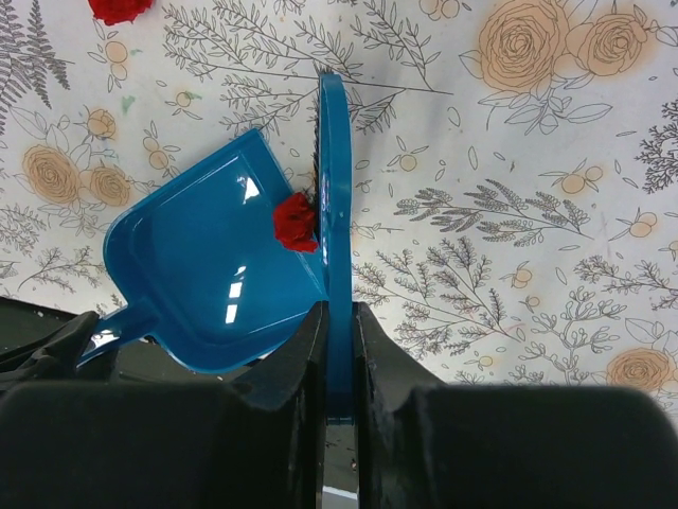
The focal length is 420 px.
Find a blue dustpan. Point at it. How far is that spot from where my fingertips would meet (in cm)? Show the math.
Where the fingertips would meet: at (338, 313), depth ≈ 14.9 cm
Blue dustpan: at (201, 269), depth ≈ 26.9 cm
Forward = object depth - fingertip depth = 26.9 - 14.9 = 12.0 cm
Right of the fingertips ≈ -9.0 cm
Down from the fingertips ≈ -1.2 cm
Total distance = sqrt(forward^2 + right^2 + down^2) = sqrt(12.0^2 + (-9.0)^2 + (-1.2)^2) = 15.0 cm
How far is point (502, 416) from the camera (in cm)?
3.2
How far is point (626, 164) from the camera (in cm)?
21.4
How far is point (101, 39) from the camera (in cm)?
22.6
